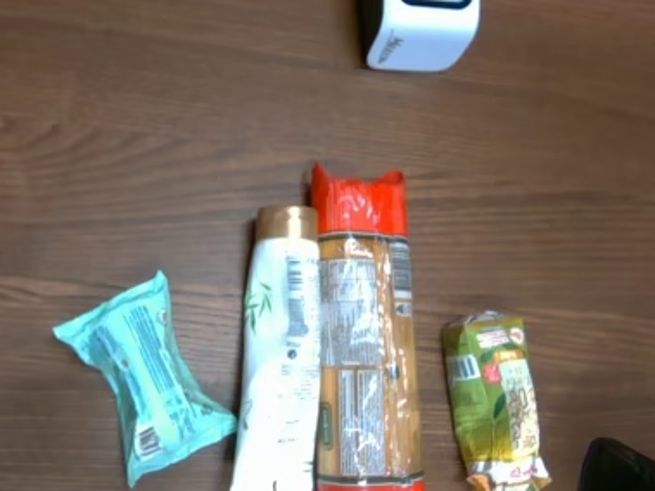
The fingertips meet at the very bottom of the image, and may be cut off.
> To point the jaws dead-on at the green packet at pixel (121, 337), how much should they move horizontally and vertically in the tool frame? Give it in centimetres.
The gripper should go 10.5 cm left and 13.8 cm down.
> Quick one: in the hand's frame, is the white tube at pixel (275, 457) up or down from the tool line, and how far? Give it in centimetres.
For the arm to point straight at the white tube at pixel (275, 457), its up/down shift in the end effector's frame is 21.9 cm down.
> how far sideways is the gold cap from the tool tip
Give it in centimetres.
That's 0.5 cm right.
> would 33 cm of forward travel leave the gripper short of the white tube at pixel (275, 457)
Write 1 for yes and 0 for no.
0
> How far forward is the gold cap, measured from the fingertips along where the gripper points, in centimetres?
32.0 cm forward.
